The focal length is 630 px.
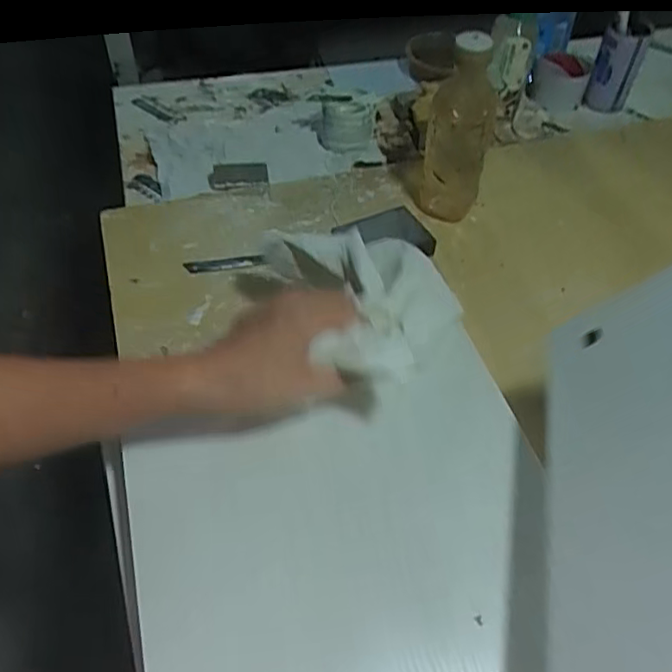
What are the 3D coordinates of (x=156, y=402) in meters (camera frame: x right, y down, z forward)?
(-0.114, 0.042, 0.401)

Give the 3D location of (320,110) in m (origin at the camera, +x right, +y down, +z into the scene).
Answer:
(-0.020, -0.279, 0.776)

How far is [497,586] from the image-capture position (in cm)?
40.4

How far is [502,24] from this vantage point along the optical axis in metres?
0.81

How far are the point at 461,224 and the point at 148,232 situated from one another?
37.0cm

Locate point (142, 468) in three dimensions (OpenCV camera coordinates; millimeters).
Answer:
(-141, 96, 456)

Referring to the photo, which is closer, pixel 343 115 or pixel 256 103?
pixel 343 115

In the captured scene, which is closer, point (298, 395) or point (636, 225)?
point (298, 395)

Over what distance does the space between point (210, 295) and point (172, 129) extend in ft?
0.97

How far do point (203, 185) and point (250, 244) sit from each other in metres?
0.17

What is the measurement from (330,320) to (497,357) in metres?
0.31

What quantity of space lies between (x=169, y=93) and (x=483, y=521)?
700mm

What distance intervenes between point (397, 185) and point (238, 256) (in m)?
0.21

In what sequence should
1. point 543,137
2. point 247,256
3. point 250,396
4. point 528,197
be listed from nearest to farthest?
point 250,396 < point 247,256 < point 528,197 < point 543,137

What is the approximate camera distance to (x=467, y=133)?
2.085 feet

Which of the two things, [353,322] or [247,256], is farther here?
[247,256]

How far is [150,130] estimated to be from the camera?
86.9cm

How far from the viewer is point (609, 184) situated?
788mm

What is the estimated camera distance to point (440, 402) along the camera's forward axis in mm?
468

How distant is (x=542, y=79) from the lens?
0.93 metres

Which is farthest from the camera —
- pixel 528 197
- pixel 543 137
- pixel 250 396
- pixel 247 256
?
pixel 543 137

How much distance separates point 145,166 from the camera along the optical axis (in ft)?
2.64

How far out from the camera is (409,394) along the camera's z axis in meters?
0.47
